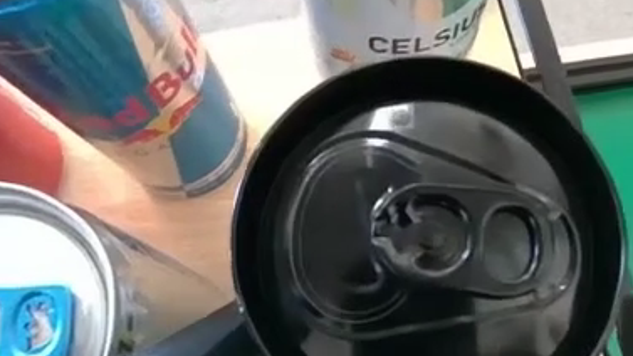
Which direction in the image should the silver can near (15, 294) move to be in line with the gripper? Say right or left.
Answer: right
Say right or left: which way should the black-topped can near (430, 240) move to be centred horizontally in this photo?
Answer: left
